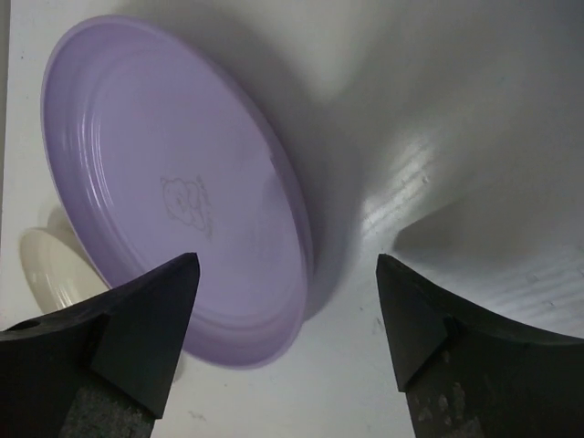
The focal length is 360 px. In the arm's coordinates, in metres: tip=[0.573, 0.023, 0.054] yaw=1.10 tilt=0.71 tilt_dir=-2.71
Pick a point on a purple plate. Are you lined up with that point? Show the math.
Purple plate: pixel (174, 192)
Where the gripper would land if lowered vertically: (310, 243)
Offset right in the image ≈ -0.105 m
Offset up in the image ≈ -0.002 m
Image right, in the arm's axes = (cos(yaw), sin(yaw)) = (cos(1.10), sin(1.10)) = (0.454, 0.891)
Image up, in the arm's axes = (-sin(yaw), cos(yaw)) = (-0.891, 0.454)
Move = offset right × image right + offset up × image up = -0.105 × (0.454, 0.891) + (-0.002) × (-0.891, 0.454) = (-0.046, -0.094) m
Goal = tip + move = (0.573, 0.023) + (-0.046, -0.094) = (0.527, -0.071) m
Length of the move = √((-0.046)² + (-0.094)²) = 0.105 m
Lined up (within 0.02 m)? 0.105 ≥ 0.02, so no
